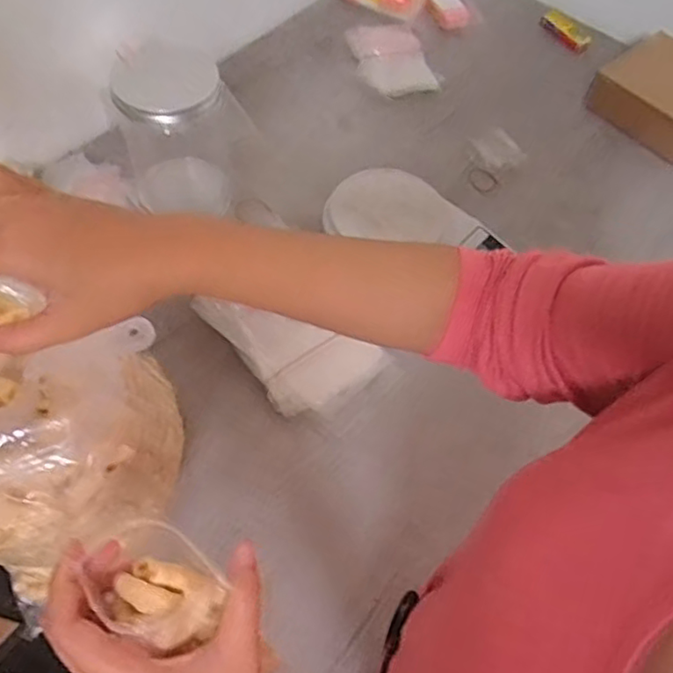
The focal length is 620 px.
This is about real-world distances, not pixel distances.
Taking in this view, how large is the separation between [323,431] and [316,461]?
0.100 ft

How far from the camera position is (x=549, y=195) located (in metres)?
0.854

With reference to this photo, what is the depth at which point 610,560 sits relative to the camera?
25.3 centimetres

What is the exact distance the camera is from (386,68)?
91.2 cm

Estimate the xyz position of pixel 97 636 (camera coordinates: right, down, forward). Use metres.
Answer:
(-0.110, 0.137, 0.283)

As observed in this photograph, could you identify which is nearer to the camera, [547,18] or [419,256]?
[419,256]

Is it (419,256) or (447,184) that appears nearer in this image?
(419,256)

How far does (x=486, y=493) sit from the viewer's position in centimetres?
59.7

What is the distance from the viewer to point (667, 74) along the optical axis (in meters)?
0.945

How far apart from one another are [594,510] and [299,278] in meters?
0.187

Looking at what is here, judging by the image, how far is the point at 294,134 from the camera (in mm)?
852

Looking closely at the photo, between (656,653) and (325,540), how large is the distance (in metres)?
0.383

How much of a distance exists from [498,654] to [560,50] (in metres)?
0.965

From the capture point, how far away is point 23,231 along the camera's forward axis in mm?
278

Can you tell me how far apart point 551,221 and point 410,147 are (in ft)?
0.718

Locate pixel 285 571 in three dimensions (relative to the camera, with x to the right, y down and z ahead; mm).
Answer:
(-46, 210, 552)

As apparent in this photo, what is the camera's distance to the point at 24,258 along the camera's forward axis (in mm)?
280

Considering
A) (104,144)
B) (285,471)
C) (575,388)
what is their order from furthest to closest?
1. (104,144)
2. (285,471)
3. (575,388)

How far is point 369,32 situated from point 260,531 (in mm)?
758

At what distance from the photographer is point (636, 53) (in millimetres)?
934

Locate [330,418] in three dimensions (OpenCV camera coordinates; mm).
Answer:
(-6, 83, 621)

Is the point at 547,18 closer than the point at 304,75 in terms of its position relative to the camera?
No

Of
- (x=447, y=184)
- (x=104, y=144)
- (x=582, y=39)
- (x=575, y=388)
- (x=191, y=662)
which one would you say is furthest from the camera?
(x=582, y=39)
